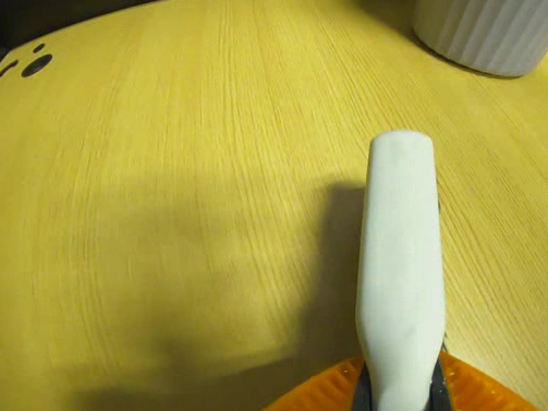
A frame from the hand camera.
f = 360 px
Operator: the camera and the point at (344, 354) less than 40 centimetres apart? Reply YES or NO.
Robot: YES
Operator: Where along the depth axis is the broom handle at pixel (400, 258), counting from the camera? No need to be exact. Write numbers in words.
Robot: Twelve centimetres
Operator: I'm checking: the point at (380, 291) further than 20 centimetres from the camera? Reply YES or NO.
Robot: NO
